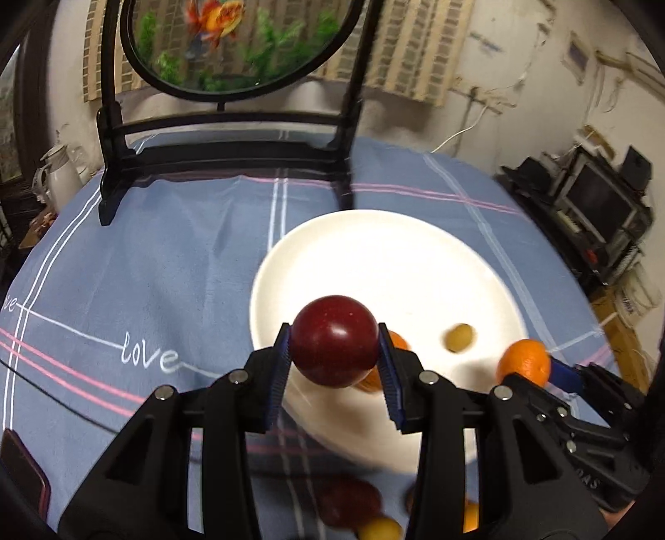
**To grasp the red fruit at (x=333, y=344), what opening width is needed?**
Around 4 cm across.

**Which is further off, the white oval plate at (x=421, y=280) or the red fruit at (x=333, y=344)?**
Farther: the white oval plate

